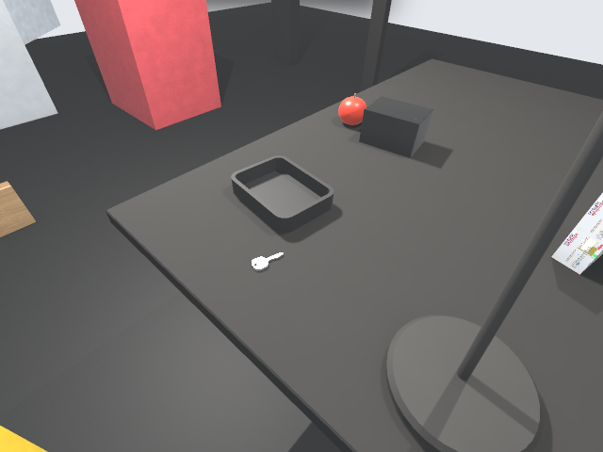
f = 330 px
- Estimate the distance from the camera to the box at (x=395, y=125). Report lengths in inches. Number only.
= 25.4
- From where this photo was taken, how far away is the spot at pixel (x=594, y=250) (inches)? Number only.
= 16.8
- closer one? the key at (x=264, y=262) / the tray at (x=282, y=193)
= key
